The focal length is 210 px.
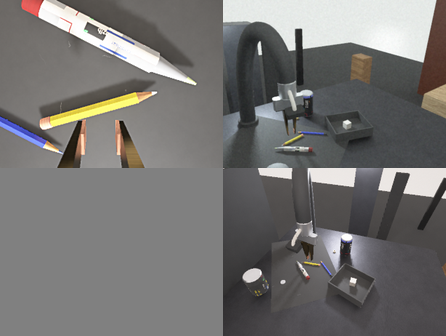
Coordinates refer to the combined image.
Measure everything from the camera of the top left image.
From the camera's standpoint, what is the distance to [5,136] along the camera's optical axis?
201 millimetres

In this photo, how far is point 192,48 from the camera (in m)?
0.178

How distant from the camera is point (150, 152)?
0.209 m

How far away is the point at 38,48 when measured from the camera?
175mm

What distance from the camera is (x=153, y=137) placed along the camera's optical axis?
0.670 ft

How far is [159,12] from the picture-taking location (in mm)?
168

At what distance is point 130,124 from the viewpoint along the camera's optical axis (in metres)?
0.200

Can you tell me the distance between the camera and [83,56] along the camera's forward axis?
17.8cm

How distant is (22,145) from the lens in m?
0.205

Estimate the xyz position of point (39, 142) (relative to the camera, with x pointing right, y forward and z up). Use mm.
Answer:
(-67, 195, -54)
